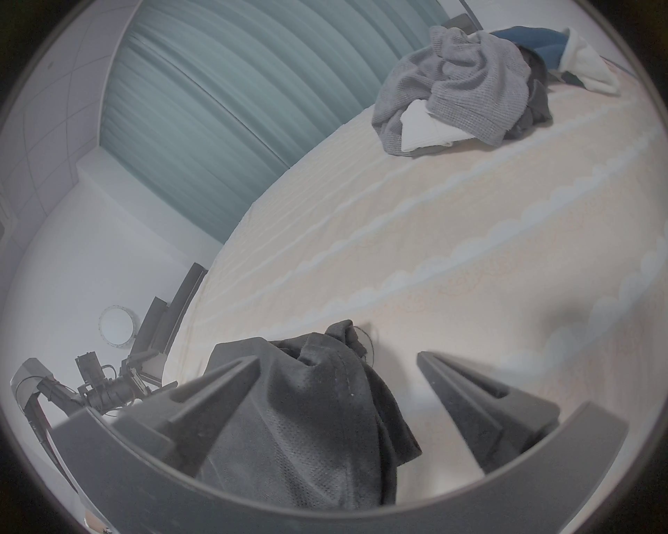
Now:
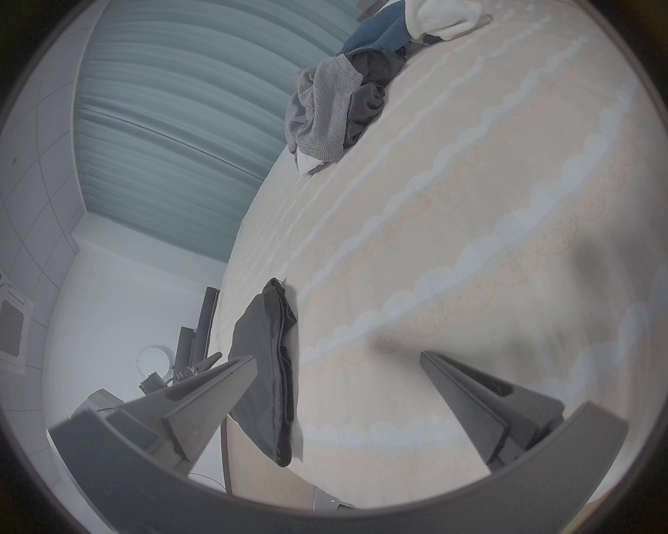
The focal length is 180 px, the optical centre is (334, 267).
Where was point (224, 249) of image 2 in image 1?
[223, 228]
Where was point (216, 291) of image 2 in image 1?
[202, 270]
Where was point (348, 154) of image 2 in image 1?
[512, 147]
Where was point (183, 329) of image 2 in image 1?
[156, 299]
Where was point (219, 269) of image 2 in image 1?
[213, 248]
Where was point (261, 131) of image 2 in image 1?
[303, 114]
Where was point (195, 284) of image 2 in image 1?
[182, 256]
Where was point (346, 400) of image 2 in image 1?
out of view
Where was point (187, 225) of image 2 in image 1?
[193, 191]
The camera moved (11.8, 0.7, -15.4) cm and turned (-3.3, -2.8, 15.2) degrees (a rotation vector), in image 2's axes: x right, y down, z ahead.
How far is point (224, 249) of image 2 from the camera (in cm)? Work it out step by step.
Match in image 1: (223, 228)
Lens distortion: too large to triangulate
Depth ~ 233.4 cm
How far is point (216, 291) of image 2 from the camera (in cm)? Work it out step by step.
Match in image 1: (202, 270)
Lens distortion: too large to triangulate
Depth ~ 233.9 cm
